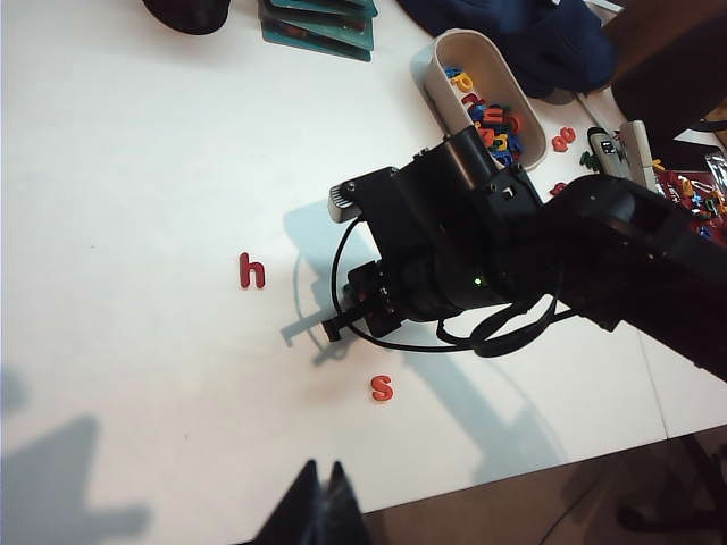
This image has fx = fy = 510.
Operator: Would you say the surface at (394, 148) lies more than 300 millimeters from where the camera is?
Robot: Yes
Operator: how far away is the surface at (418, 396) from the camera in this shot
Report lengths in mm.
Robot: Approximately 501 millimeters.
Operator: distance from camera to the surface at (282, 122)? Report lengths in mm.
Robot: 528 millimeters from the camera.
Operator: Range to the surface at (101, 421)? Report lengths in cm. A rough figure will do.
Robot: About 38 centimeters.
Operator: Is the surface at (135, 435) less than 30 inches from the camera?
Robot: Yes
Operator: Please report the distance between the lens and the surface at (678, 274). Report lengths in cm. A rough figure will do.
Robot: Around 24 centimeters.
